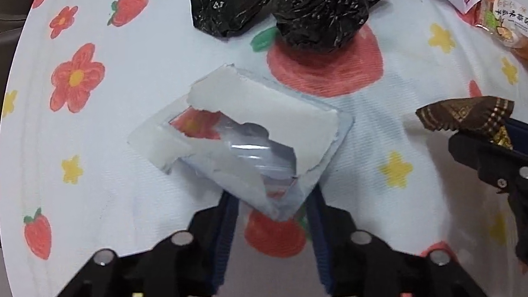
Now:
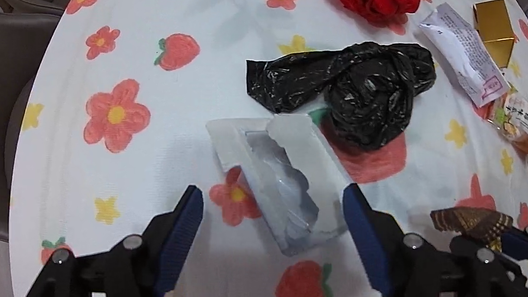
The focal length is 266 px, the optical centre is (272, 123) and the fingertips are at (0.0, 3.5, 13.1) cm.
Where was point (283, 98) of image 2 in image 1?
[229, 22]
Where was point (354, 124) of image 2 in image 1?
[294, 19]
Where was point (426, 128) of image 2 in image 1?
[402, 34]
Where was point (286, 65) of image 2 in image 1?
out of view
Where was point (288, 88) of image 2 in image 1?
[232, 12]
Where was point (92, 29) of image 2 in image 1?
[55, 13]
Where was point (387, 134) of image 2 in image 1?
[339, 28]
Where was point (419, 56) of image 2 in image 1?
out of view
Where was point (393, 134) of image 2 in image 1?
[348, 28]
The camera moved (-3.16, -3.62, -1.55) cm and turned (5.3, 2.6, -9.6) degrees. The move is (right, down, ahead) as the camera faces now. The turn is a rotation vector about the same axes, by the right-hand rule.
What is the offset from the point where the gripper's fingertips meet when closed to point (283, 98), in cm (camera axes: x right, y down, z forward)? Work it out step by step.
Match in image 1: (229, 22)
Lens distortion: too large to triangulate
Estimated depth ≈ 17.3 cm
Right of the camera = (x - centre x) * depth / focal length = (283 - 272) * 17.3 / 266 = 0.7 cm
Down from the camera = (y - centre y) * depth / focal length = (98 - 123) * 17.3 / 266 = -1.6 cm
Offset = (right, down, depth) - fingertips = (0.7, -1.6, 17.3) - (0.0, 3.5, 13.1) = (0.7, -5.1, 4.2) cm
Between the fingers? no
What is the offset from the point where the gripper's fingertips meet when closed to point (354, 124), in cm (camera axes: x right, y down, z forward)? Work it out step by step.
Match in image 1: (294, 19)
Lens distortion: small
Corrected for the turn = (294, 19) rotated by (-5.3, -2.6, 9.6) degrees = (296, 51)
Disparity in y = 51 - 124 = -73 px
Pixels from centre = 51 - 123 = -72 px
Depth = (focal length * move down - pixels from centre * move ahead) / disparity = (266 * (-3.62) - (-72) * (-1.55)) / (-73) = (-962.92 - 111.6) / (-73) = -1074.52 / (-73) = 14.7 cm
Right of the camera = (x - centre x) * depth / focal length = (354 - 272) * 14.7 / 266 = 4.5 cm
Down from the camera = (y - centre y) * depth / focal length = (124 - 123) * 14.7 / 266 = 0.1 cm
Offset = (right, down, depth) - fingertips = (4.5, 0.1, 14.7) - (0.0, 3.5, 13.1) = (4.5, -3.4, 1.6) cm
Between the fingers? no
